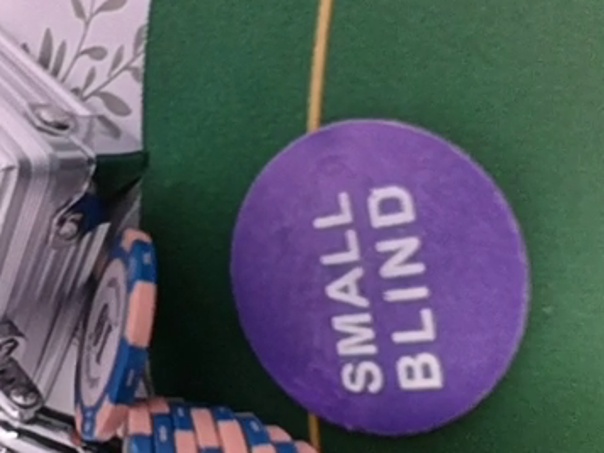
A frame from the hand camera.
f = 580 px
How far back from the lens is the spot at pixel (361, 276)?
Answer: 3.3in.
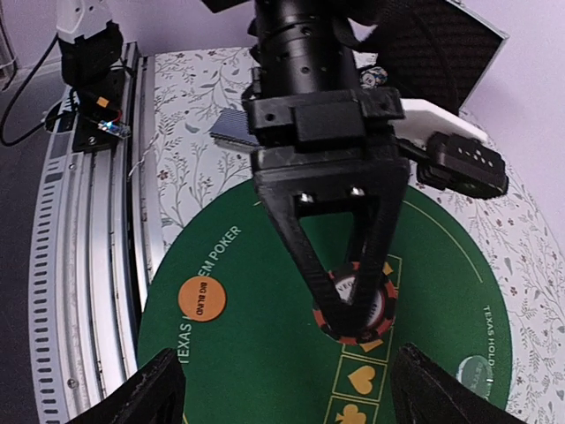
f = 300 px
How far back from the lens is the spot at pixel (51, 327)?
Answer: 9.3in.
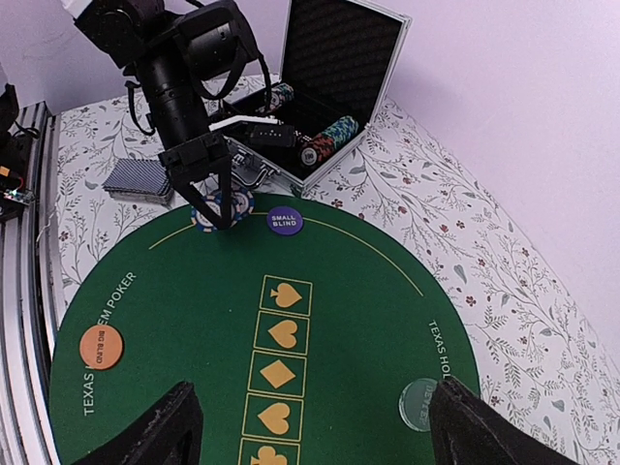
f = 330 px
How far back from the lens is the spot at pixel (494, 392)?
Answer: 13.1in.
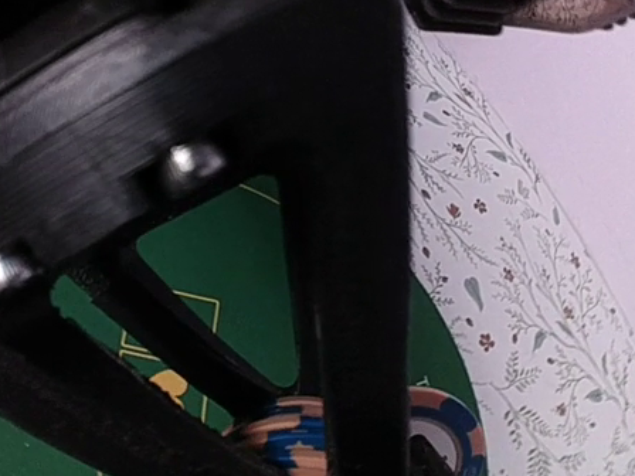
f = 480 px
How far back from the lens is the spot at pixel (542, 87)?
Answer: 19.9in.
